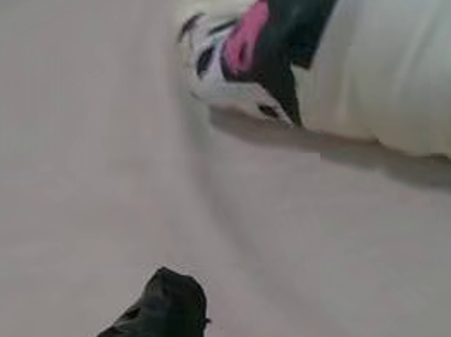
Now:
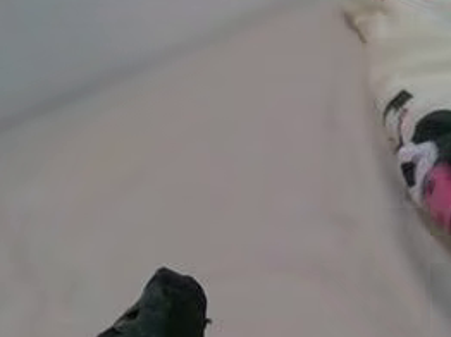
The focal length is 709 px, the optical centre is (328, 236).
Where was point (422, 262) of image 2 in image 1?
[213, 193]
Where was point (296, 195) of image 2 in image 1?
[95, 140]
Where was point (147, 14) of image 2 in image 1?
out of view
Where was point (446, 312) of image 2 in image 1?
[233, 239]
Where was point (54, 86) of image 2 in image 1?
out of view
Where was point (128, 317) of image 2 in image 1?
on the gripper
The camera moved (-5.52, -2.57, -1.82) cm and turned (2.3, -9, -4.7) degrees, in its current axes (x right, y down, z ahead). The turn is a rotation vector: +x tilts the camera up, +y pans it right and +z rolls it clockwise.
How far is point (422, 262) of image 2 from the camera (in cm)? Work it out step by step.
Match in image 1: (213, 193)
Lens distortion: small
With the camera's turn undone = (213, 193) rotated by (-2.3, 9, 4.7) degrees = (328, 217)
Parallax in x = 328 − 422 = -94 px
Pixels from centre = 328 − 328 = 0 px
Depth = (focal length × move right − pixels from centre × move ahead) / parallax = (709 × (-5.52) − 0 × (-1.82)) / (-94) = (-3913.68 − 0) / (-94) = -3913.68 / (-94) = 41.6 cm
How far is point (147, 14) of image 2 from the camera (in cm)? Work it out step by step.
Match in image 1: out of view, so can't triangulate
Estimated depth ≈ 88.9 cm
